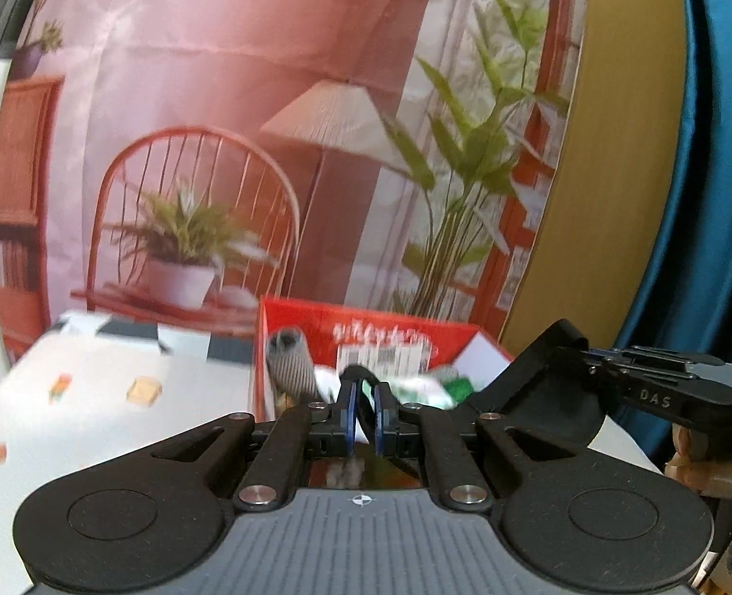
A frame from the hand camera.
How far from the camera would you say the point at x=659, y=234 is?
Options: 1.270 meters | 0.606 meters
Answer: 0.606 meters
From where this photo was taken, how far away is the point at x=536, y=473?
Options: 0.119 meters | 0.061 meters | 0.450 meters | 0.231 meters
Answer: 0.061 meters
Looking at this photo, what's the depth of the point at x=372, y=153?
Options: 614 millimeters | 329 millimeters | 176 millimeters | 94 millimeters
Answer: 614 millimeters
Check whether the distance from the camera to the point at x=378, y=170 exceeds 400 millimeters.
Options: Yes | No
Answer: Yes
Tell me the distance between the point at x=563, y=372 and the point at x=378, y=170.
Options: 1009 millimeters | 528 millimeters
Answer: 528 millimeters
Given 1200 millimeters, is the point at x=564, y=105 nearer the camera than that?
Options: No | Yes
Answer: Yes
